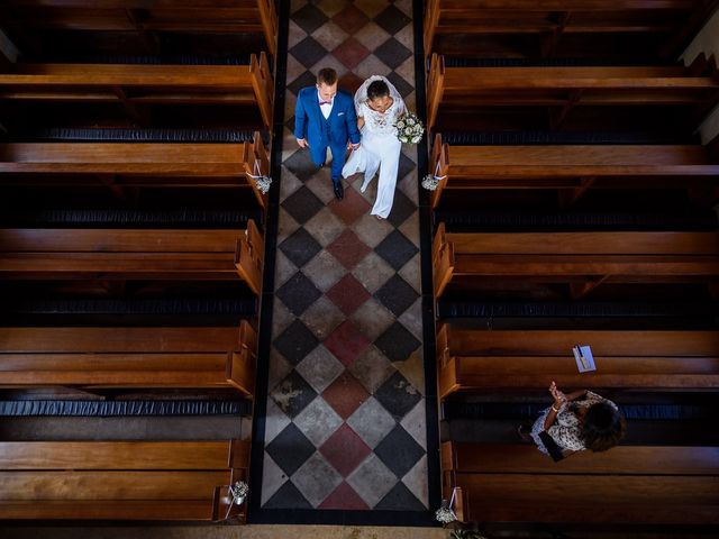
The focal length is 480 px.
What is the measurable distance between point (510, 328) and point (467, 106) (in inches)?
71.2

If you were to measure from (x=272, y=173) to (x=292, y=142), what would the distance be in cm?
36

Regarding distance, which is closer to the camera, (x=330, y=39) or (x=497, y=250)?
(x=497, y=250)

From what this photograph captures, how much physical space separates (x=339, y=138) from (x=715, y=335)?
280 centimetres

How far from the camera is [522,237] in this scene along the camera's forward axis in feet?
10.5

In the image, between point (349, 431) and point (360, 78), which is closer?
point (349, 431)

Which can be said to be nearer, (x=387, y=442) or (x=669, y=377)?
(x=669, y=377)

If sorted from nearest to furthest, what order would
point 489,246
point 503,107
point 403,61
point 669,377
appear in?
point 669,377 < point 489,246 < point 503,107 < point 403,61

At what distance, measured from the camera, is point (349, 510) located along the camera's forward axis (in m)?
3.27

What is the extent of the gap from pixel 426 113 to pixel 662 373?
9.21ft

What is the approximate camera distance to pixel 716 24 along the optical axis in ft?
11.6

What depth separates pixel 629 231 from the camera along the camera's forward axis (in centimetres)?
334

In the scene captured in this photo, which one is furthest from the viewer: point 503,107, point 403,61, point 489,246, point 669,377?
point 403,61

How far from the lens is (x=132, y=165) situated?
3027mm

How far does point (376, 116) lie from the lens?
321cm

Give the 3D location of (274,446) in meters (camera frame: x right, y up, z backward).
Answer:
(-0.60, -1.26, -3.41)

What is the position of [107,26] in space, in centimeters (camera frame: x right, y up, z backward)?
(-206, 198, -390)

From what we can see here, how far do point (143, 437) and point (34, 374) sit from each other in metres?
0.97

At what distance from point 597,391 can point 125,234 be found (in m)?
3.23

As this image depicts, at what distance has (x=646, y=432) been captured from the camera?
329 cm

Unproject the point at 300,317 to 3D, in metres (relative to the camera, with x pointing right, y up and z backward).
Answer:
(-0.46, -0.37, -3.76)

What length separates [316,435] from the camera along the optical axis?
344 cm

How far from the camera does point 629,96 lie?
352cm
